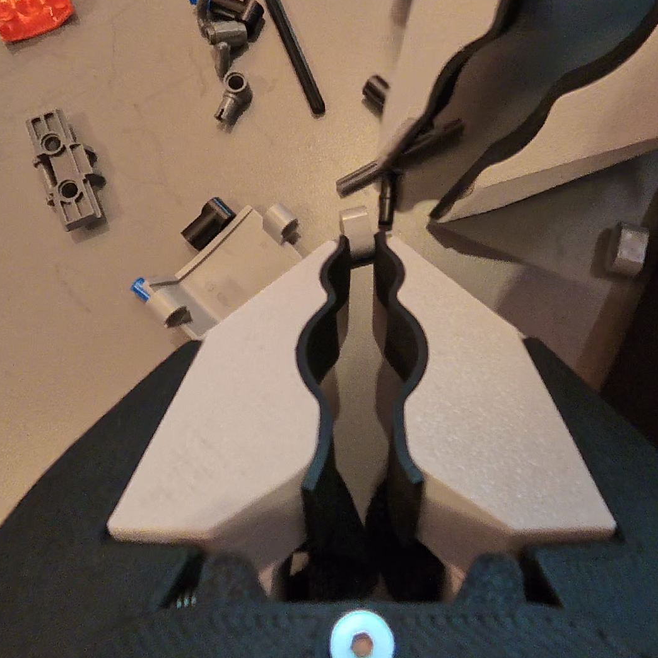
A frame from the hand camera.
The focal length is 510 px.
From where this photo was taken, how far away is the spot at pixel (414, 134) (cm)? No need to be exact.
13
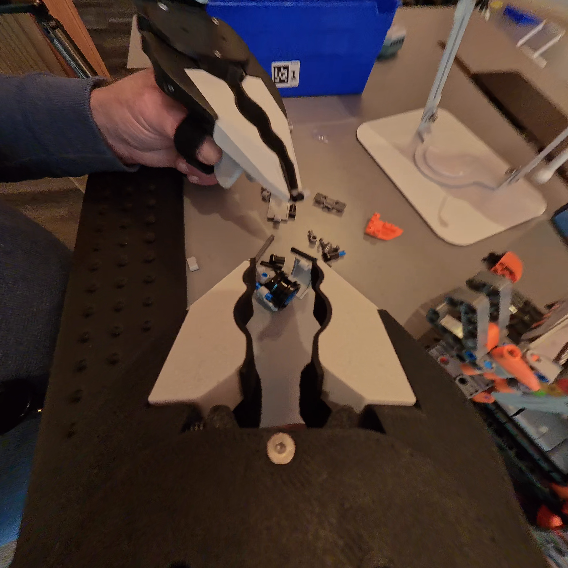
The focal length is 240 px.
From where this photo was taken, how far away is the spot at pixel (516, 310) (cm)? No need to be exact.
15
